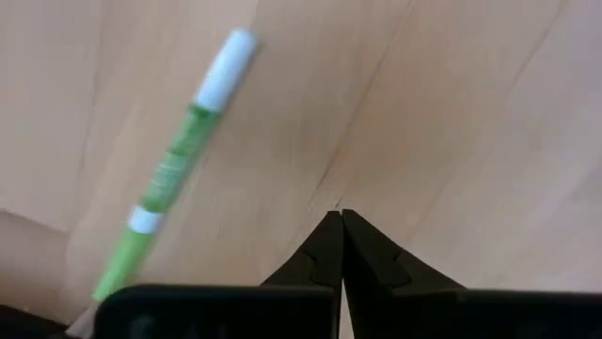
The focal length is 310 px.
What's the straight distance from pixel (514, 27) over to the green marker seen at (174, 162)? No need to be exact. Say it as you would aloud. thirteen centimetres
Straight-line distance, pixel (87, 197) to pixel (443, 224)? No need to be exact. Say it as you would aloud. fifteen centimetres
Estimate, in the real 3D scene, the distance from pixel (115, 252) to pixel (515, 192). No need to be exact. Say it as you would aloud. seventeen centimetres
